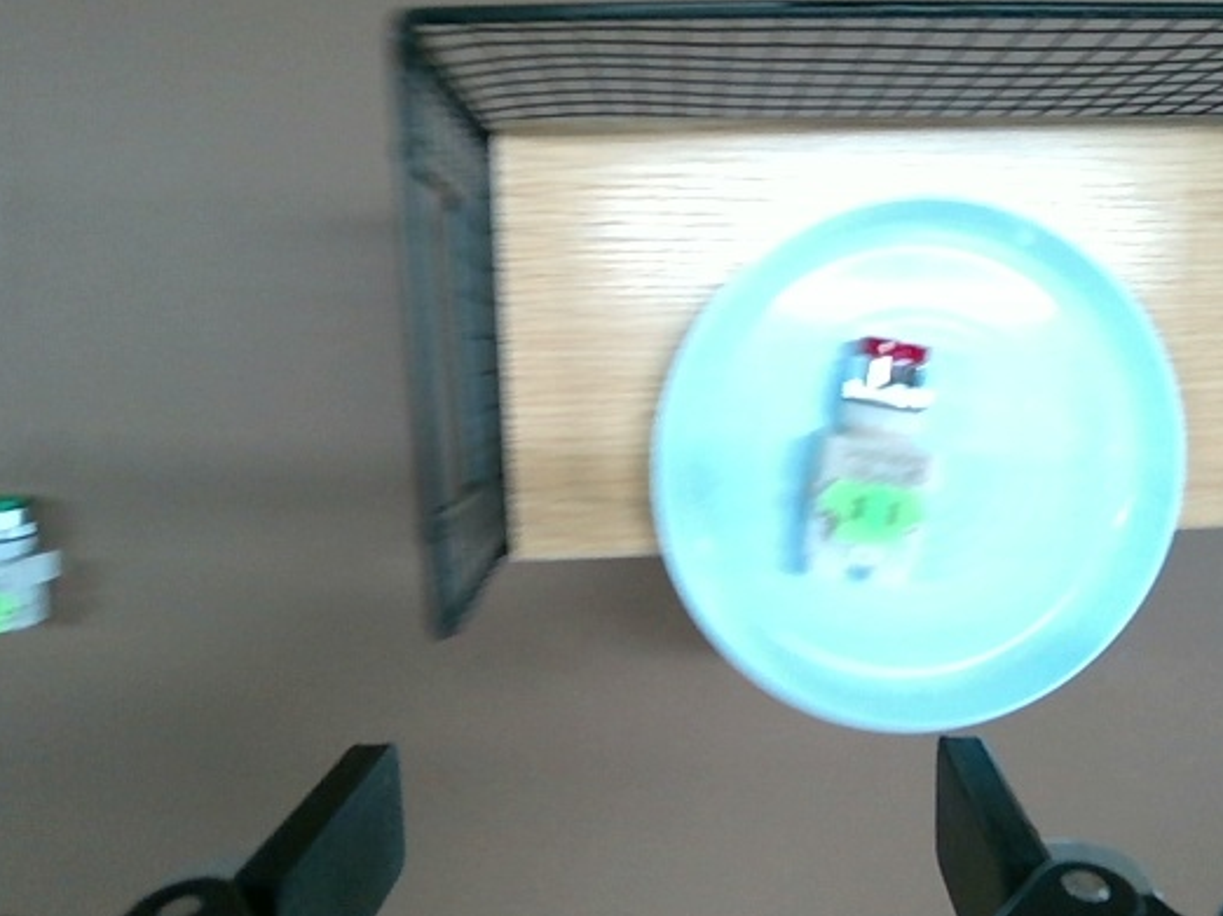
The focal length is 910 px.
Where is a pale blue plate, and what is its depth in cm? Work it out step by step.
Position in the image: (1055, 420)
Edge pixels: (652, 466), (1184, 466)
Span in pixels = 1184 − 652 = 532 px
Real span ≈ 18.8 cm
Distance from the camera = focal length × real span ÷ span in pixels = 910 × 18.8 ÷ 532 = 32.2 cm
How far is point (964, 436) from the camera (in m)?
0.327
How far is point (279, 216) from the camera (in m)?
0.455
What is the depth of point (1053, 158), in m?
0.326
